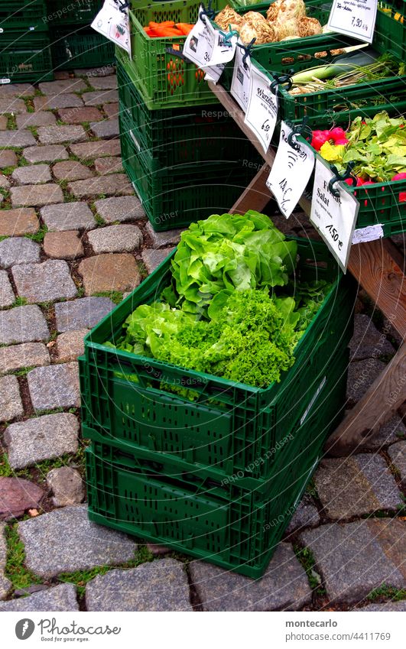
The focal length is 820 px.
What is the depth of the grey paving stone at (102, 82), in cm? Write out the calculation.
Opposite edges: (88, 83), (116, 81)
Actual size ≈ 24.2 cm
Apparent size = √((116 - 88)² + (83 - 81)²) = 28 px
Depth = focal length · actual size / apparent size = 820 · 24.2 / 28 = 708.7 cm
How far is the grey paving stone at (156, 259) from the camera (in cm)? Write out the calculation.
Opposite edges: (172, 248), (147, 273)
Actual size ≈ 21.1 cm
Apparent size = √((172 - 147)² + (273 - 248)²) = 35 px
Depth = focal length · actual size / apparent size = 820 · 21.1 / 35 = 494.3 cm
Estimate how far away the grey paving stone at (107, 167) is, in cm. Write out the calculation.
Opposite edges: (94, 167), (122, 164)
Actual size ≈ 19.8 cm
Apparent size = √((122 - 94)² + (167 - 164)²) = 28 px
Depth = focal length · actual size / apparent size = 820 · 19.8 / 28 = 579.9 cm
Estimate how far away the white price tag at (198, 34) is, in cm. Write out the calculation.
Opposite edges: (202, 5), (188, 59)
Actual size ≈ 27.9 cm
Apparent size = √((202 - 188)² + (59 - 5)²) = 56 px
Depth = focal length · actual size / apparent size = 820 · 27.9 / 56 = 408.5 cm
